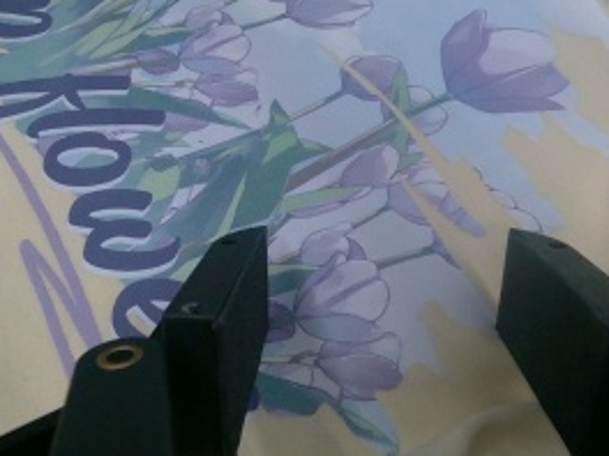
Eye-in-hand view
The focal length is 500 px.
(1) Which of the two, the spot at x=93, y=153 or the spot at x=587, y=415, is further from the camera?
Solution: I think the spot at x=93, y=153.
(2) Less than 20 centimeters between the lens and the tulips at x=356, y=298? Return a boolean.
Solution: true
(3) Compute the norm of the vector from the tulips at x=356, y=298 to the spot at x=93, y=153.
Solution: It's about 7.6 centimeters.
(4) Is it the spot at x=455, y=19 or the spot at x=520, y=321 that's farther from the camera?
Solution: The farther one is the spot at x=455, y=19.
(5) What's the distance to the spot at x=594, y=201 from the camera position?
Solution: It's 11.5 centimeters away.
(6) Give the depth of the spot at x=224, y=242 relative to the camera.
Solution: 8.9 centimeters from the camera.
